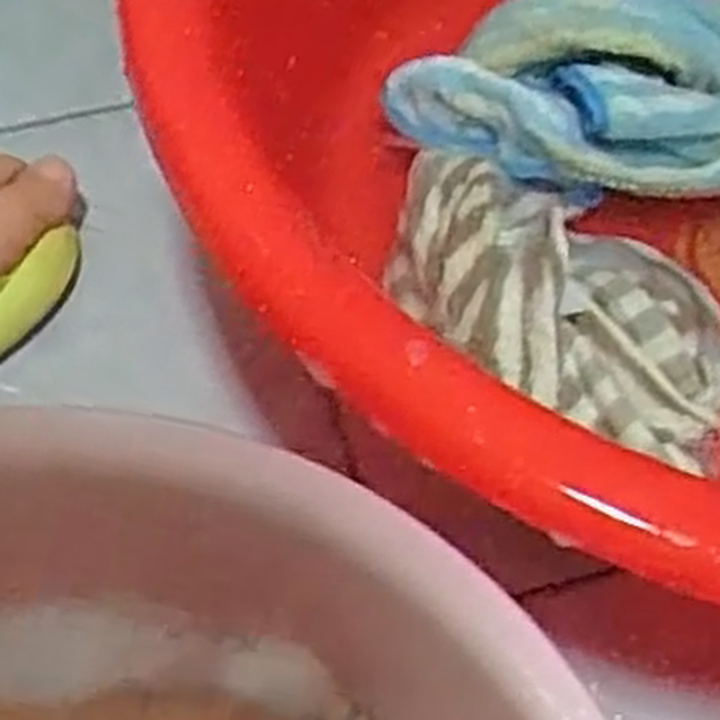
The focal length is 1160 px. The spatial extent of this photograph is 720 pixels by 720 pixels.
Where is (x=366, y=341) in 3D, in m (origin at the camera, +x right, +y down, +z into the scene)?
(0.002, -0.005, 0.314)

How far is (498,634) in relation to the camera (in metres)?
0.313

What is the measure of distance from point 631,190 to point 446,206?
3.33 inches

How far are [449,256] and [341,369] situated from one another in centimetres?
14.7

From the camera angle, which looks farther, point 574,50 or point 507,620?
point 574,50

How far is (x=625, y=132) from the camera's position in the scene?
48.8cm

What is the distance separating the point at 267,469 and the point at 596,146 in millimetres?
236

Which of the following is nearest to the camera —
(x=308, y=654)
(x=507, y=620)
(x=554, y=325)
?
(x=507, y=620)

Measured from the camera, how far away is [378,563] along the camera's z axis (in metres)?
0.325

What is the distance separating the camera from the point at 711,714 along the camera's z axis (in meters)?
0.446

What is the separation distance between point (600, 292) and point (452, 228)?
0.207ft

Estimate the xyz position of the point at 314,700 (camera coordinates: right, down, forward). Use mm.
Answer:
(-15, 109, 370)

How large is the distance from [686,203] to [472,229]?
106 millimetres

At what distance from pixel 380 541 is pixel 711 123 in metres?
0.262

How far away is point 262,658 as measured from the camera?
367 mm

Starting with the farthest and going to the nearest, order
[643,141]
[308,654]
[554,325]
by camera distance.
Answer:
[643,141] → [554,325] → [308,654]

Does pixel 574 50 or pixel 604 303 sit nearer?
pixel 604 303

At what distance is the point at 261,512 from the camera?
0.332 meters

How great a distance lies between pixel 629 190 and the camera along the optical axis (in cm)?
49.7

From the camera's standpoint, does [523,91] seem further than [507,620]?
Yes

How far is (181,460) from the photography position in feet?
1.092

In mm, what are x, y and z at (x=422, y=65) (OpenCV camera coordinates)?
(27, -127, 505)

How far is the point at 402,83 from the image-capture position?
0.509 metres
